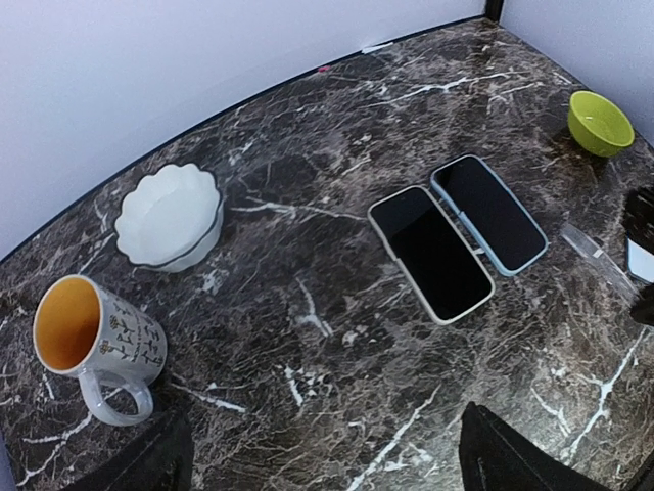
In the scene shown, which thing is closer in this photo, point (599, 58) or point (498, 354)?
point (498, 354)

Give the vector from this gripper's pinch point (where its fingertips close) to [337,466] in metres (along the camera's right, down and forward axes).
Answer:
(0.015, 0.144, 0.182)

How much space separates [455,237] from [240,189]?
25.8 cm

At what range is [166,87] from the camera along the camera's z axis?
0.435 m

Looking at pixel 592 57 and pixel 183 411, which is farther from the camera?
pixel 592 57

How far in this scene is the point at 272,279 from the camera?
364 mm

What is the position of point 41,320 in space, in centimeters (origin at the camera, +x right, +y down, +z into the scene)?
(-25.0, 6.6, 24.2)

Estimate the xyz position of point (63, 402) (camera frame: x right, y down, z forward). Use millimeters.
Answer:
(-308, 187, 316)

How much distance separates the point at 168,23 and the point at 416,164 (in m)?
0.372

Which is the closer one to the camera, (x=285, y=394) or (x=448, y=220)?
(x=285, y=394)

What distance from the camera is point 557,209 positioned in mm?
366

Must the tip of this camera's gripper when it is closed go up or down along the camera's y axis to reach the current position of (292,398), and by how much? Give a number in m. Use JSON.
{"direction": "down", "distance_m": 0.087}

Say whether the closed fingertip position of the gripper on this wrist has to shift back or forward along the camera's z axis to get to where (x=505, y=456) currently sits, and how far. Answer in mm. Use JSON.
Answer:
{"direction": "back", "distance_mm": 29}

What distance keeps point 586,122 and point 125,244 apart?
662 mm

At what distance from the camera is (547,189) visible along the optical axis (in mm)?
380

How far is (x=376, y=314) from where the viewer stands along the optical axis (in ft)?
1.103

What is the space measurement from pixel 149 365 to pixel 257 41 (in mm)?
454

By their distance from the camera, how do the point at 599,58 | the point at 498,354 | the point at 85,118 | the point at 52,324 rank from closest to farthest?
the point at 52,324 → the point at 498,354 → the point at 85,118 → the point at 599,58

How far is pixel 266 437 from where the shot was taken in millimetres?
292

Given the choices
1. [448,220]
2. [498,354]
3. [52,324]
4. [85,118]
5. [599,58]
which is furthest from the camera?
[599,58]

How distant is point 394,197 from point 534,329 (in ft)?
0.690

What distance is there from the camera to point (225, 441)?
292mm

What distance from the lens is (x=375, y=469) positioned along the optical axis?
0.885ft

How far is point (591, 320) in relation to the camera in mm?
301

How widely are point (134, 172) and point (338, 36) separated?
0.396 m

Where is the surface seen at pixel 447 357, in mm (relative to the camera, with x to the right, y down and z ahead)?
(122, 105, 309)

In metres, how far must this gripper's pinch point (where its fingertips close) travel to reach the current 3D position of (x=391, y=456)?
0.234
